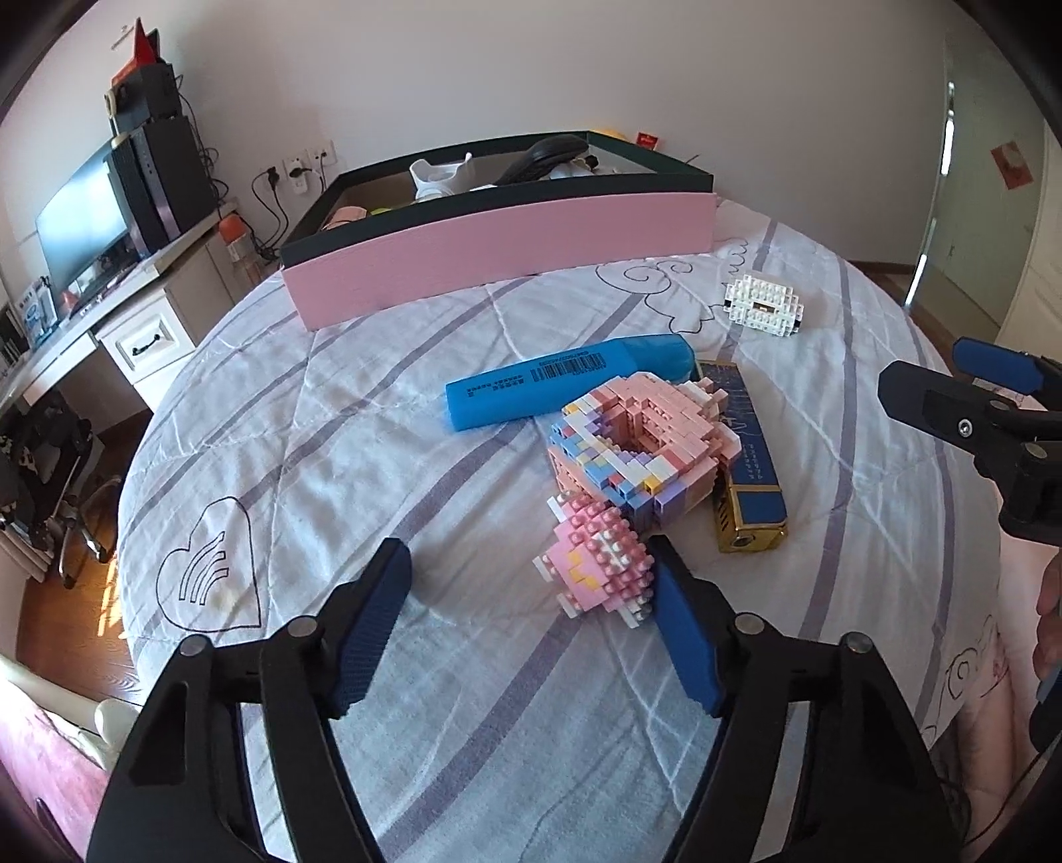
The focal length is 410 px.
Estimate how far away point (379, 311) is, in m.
0.23
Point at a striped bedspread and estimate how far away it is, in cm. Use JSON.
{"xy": [510, 729], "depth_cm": 8.5}
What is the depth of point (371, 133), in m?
0.93
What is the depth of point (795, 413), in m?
0.14
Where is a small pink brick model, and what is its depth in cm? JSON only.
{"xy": [599, 561], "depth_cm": 9.7}
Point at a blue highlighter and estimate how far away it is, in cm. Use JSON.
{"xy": [532, 388], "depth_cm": 15.3}
